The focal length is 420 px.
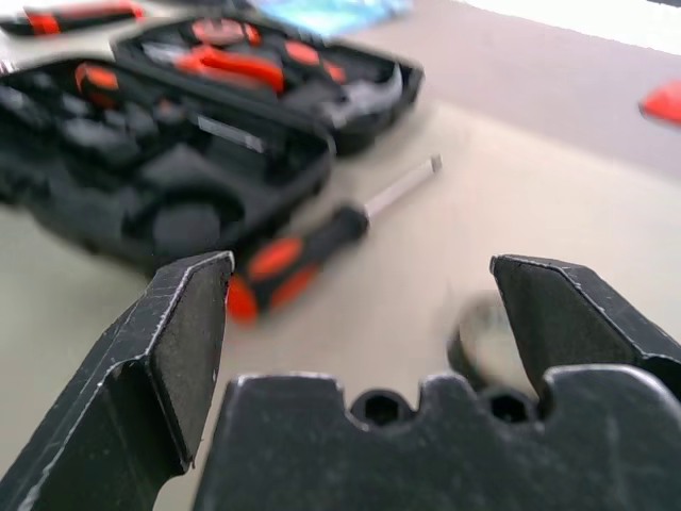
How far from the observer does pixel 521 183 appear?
11.60 inches

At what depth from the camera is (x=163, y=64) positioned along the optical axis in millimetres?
319

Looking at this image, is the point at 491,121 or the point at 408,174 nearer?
the point at 408,174

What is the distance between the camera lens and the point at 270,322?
192 mm

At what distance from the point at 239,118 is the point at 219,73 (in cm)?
8.3

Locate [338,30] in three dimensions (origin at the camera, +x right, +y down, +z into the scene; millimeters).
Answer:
(6, -270, 502)

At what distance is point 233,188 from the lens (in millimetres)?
223

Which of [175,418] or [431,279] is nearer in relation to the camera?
[175,418]

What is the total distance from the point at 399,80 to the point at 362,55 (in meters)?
0.052

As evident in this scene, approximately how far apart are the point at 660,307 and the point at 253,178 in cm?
23.3

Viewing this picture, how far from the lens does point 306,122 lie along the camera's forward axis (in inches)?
10.53

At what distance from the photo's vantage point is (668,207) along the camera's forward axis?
0.291 m

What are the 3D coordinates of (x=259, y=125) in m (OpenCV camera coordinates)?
(-0.049, -0.085, 0.276)

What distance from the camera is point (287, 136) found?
269 millimetres

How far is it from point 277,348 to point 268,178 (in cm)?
10.9

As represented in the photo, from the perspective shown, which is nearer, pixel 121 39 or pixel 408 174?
pixel 408 174

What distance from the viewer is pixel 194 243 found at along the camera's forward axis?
0.191m

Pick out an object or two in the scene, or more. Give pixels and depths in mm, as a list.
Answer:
- loose screwdriver (319, 251): 208 mm
